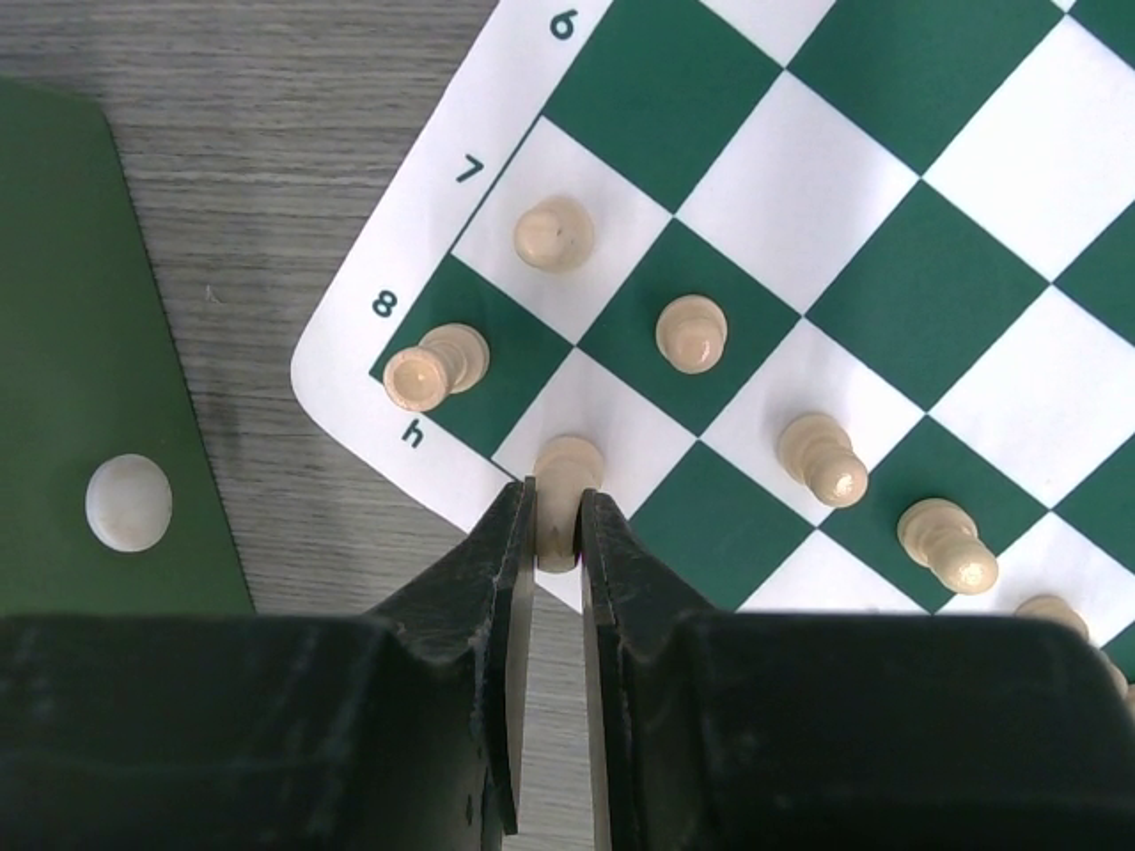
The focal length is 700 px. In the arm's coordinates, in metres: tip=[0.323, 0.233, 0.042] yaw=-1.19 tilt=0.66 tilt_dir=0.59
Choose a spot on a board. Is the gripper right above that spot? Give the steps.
Board: at (892, 185)
Going straight down, the gripper lands at: (557, 508)
Error right in the image ≈ 0.068 m
Error up in the image ≈ 0.068 m
Image right, in the arm's axes = (cos(yaw), sin(yaw)) = (cos(-1.19), sin(-1.19)) = (0.372, -0.928)
Image up, in the arm's axes = (-sin(yaw), cos(yaw)) = (0.928, 0.372)
Move = error right · image right + error up · image up = 0.068 · (0.372, -0.928) + 0.068 · (0.928, 0.372) = (0.088, -0.038) m
New position = tip + move = (0.323, 0.233) + (0.088, -0.038) = (0.411, 0.195) m
Distance to move = √(0.088² + (-0.038)²) = 0.096 m
Lined up (within 0.02 m)? 0.096 ≥ 0.02, so no
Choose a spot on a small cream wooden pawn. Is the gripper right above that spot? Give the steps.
Small cream wooden pawn: at (438, 367)
Going straight down, the gripper lands at: (557, 508)
Error right in the image ≈ -0.022 m
Error up in the image ≈ 0.030 m
Image right, in the arm's axes = (cos(yaw), sin(yaw)) = (cos(-1.19), sin(-1.19)) = (0.372, -0.928)
Image up, in the arm's axes = (-sin(yaw), cos(yaw)) = (0.928, 0.372)
Move = error right · image right + error up · image up = -0.022 · (0.372, -0.928) + 0.030 · (0.928, 0.372) = (0.020, 0.032) m
New position = tip + move = (0.323, 0.233) + (0.020, 0.032) = (0.343, 0.265) m
Distance to move = √(0.020² + 0.032²) = 0.038 m
Lined up (within 0.02 m)? 0.038 ≥ 0.02, so no
